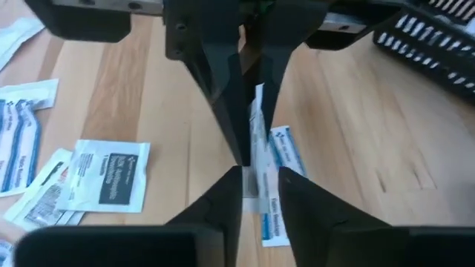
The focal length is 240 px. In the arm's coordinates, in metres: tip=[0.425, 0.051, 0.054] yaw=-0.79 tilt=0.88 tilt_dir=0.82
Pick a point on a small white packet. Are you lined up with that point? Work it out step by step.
Small white packet: at (105, 189)
Spot straight below the gripper: (261, 175)
Error right in the picture ≈ -0.106 m
Error up in the picture ≈ 0.011 m, ignoring height (the point only appears below the landing spot because of the viewpoint)
Picture right, in the arm's axes = (cos(yaw), sin(yaw)) = (cos(-0.79), sin(-0.79)) = (0.704, -0.710)
Picture up, in the arm's axes = (-sin(yaw), cos(yaw)) = (0.710, 0.704)
Move = error right × picture right + error up × picture up = -0.106 × (0.704, -0.710) + 0.011 × (0.710, 0.704) = (-0.067, 0.083) m
New position = tip + move = (0.425, 0.051) + (-0.067, 0.083) = (0.358, 0.134) m
Distance to move = √((-0.067)² + 0.083²) = 0.107 m
Lined up (within 0.02 m)? 0.107 ≥ 0.02, so no
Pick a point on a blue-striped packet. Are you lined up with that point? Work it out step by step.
Blue-striped packet: at (22, 164)
Spot straight below the gripper: (261, 175)
Error right in the picture ≈ -0.173 m
Error up in the picture ≈ 0.030 m
Picture right, in the arm's axes = (cos(yaw), sin(yaw)) = (cos(-0.79), sin(-0.79)) = (0.704, -0.710)
Picture up, in the arm's axes = (-sin(yaw), cos(yaw)) = (0.710, 0.704)
Move = error right × picture right + error up × picture up = -0.173 × (0.704, -0.710) + 0.030 × (0.710, 0.704) = (-0.100, 0.144) m
New position = tip + move = (0.425, 0.051) + (-0.100, 0.144) = (0.325, 0.195) m
Distance to move = √((-0.100)² + 0.144²) = 0.175 m
Lined up (within 0.02 m)? 0.175 ≥ 0.02, so no
